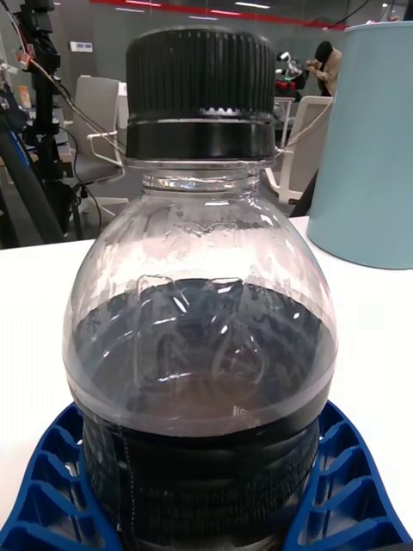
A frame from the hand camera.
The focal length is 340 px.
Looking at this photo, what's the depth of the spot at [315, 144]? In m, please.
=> I'd estimate 1.842 m.
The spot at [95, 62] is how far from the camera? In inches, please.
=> Maybe 208.8 in.
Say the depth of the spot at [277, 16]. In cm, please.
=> It's about 620.5 cm away.
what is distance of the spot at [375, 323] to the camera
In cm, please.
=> 29.2 cm.
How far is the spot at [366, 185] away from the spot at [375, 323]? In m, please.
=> Around 0.144 m, point to point.
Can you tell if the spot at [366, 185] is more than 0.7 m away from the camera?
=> No
